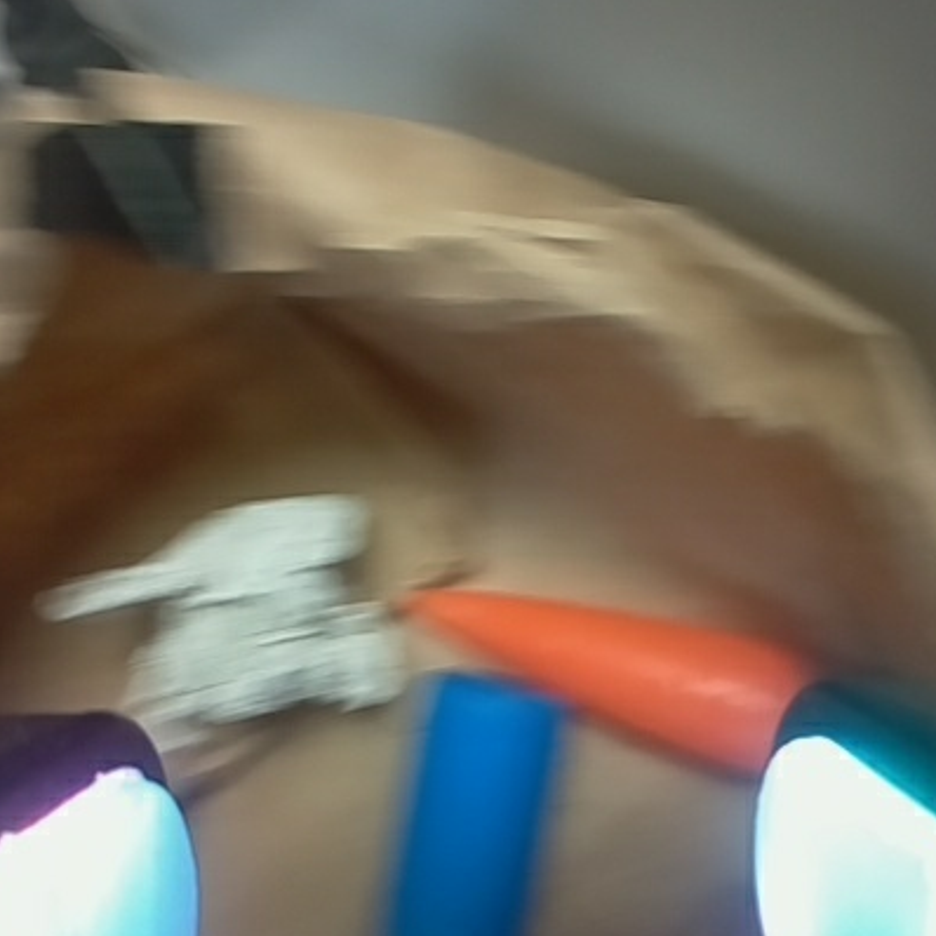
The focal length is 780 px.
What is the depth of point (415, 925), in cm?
16.8
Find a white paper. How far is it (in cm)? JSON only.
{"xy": [257, 605], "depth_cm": 17.7}
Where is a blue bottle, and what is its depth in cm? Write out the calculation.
Position in the image: (471, 845)
Edge pixels: (398, 850), (537, 877)
Apparent size = sqrt((537 - 398)^2 + (877 - 850)^2) = 142 px
Physical size: about 3.2 cm
Distance = focal length * physical size / apparent size = 780 * 3.2 / 142 = 17.6 cm
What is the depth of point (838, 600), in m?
0.172
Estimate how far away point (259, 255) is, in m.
0.131
